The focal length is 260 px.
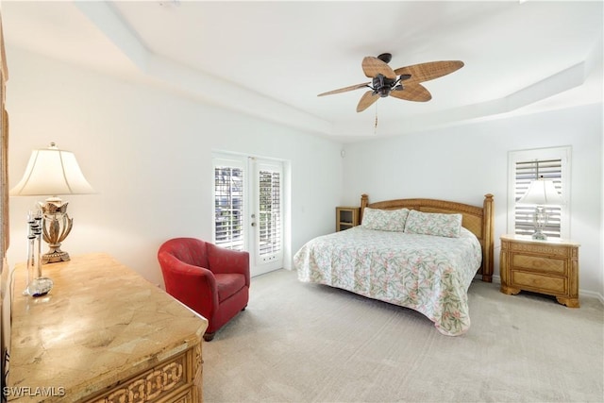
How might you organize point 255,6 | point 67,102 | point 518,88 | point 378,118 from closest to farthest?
point 255,6 → point 67,102 → point 518,88 → point 378,118

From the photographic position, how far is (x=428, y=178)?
469 cm

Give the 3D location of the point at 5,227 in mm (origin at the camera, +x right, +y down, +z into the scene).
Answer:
(-1466, 130, 1281)

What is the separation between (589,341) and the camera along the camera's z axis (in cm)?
235

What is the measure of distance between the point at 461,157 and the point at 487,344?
120 inches

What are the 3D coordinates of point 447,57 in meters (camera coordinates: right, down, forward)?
(1.46, -1.44, 2.59)

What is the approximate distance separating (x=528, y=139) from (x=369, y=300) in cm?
329

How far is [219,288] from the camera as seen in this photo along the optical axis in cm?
249

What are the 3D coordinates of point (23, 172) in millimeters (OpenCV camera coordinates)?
(-2294, -241, 2135)

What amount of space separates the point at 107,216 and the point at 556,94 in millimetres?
5044

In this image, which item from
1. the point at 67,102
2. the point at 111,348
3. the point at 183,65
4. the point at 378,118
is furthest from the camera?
the point at 378,118

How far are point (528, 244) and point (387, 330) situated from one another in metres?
2.28

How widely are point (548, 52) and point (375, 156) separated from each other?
3.02 meters

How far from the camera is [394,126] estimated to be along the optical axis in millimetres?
4801

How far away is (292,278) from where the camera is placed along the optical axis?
408 cm

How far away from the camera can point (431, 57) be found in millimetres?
2602

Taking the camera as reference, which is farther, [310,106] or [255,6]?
[310,106]

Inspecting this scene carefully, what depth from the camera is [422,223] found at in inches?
164

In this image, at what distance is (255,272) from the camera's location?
13.6 ft

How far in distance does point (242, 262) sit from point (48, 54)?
253 cm

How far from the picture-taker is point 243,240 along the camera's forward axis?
3967 millimetres

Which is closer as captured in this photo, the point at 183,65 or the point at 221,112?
the point at 183,65

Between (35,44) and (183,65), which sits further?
(183,65)
